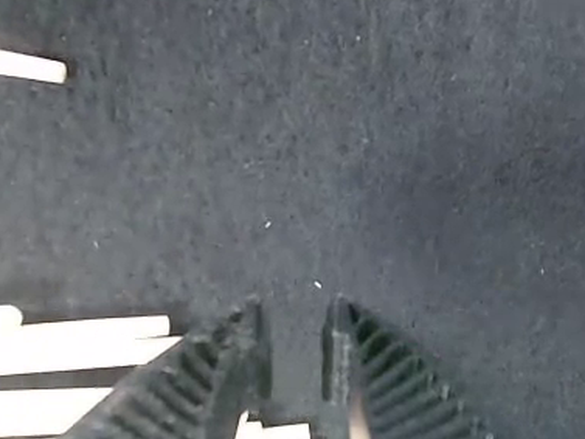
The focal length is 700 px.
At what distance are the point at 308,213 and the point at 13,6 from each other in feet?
0.272

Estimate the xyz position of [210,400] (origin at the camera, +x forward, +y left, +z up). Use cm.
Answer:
(10.3, 1.2, -2.7)

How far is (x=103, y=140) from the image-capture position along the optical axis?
169 mm

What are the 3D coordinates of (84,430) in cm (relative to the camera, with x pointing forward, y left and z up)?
(9.6, 2.8, -2.8)

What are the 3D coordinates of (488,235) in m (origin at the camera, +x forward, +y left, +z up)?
(0.169, -0.047, -0.004)

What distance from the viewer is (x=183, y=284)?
0.568 ft

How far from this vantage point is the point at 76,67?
0.167 meters

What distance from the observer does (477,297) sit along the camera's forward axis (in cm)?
17.2

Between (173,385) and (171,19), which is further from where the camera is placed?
(171,19)

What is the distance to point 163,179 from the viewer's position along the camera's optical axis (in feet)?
0.557

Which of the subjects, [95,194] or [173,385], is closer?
[173,385]

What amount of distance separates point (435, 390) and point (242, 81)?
0.091 m

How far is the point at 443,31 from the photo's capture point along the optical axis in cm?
16.3

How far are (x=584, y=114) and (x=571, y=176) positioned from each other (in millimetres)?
15

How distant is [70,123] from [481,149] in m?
0.098

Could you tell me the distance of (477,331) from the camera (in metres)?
0.173

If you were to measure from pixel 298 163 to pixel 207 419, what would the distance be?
0.082 meters

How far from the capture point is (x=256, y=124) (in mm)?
167

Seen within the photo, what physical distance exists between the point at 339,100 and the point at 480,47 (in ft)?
0.114

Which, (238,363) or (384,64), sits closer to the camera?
(238,363)

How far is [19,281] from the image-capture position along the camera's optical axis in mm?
174
